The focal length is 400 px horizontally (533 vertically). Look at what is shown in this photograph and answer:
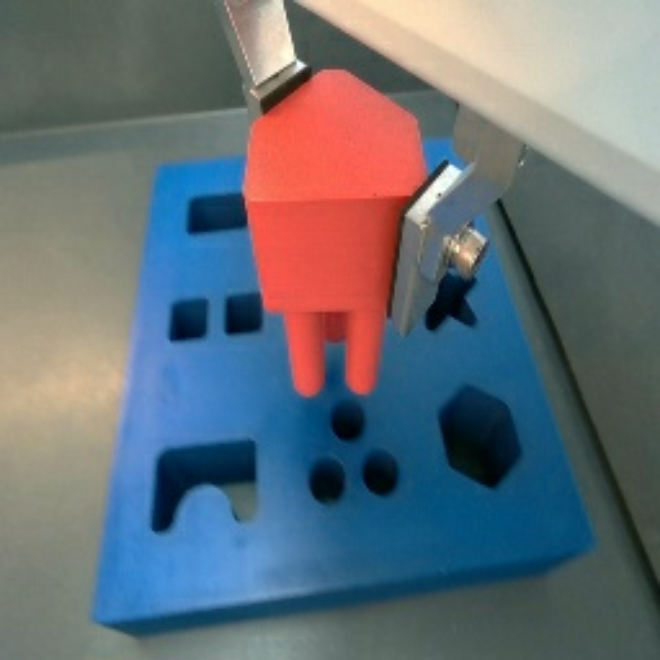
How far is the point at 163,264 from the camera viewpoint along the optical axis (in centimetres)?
25.5

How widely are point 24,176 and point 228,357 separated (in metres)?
0.29

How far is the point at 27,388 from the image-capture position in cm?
27.3

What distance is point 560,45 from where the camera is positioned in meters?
0.06

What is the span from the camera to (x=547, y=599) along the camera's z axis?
218 mm

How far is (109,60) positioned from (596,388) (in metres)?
0.44

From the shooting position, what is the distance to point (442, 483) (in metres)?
0.20

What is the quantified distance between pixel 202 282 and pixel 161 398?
0.06 metres

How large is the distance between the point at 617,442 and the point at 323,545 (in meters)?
0.19

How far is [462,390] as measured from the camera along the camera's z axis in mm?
219

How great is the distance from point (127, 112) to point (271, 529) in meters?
0.36

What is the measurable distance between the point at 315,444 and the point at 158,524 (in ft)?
0.27

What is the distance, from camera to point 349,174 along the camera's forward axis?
0.374 ft

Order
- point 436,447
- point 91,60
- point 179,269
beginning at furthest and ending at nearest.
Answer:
point 91,60, point 179,269, point 436,447

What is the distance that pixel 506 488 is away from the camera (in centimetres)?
19.4

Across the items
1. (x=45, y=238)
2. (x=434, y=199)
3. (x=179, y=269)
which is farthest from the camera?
(x=45, y=238)

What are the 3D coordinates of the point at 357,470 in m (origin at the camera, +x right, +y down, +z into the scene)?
(0.017, 0.052, 0.198)

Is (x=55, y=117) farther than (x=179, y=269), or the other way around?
(x=55, y=117)

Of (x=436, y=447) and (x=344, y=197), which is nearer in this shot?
(x=344, y=197)

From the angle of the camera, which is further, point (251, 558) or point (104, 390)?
point (104, 390)

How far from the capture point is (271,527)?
0.19 m

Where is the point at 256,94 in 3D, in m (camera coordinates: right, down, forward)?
(-0.021, -0.056, 0.127)

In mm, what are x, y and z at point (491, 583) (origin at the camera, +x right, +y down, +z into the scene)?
(93, 105, 220)
